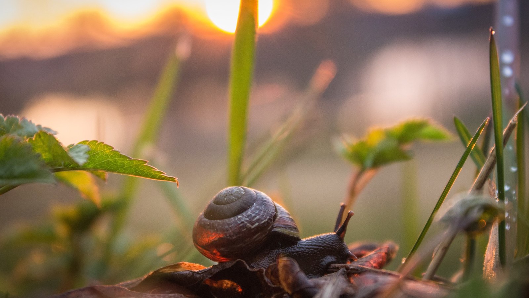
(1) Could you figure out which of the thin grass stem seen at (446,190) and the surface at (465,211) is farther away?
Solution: the thin grass stem seen at (446,190)
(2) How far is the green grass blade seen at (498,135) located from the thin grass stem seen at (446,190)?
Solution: Approximately 1.3 centimeters.
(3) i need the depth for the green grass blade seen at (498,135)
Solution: Approximately 7.5 centimeters.
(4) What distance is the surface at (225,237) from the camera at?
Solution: Close to 10.0 centimeters.
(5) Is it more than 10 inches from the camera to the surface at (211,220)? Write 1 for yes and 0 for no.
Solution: 0
